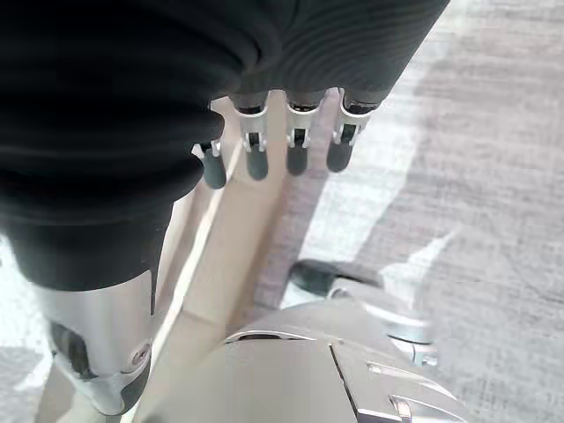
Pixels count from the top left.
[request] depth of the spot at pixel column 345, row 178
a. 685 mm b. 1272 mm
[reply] a.
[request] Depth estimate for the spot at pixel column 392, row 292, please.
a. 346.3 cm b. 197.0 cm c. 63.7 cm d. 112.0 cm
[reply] c.
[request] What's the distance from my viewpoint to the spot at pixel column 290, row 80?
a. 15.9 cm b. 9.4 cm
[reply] b.
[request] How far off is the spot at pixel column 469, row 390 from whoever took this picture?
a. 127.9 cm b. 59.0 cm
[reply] b.
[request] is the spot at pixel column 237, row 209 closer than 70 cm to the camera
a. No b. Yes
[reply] b.
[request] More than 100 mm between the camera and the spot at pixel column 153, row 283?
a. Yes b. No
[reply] b.
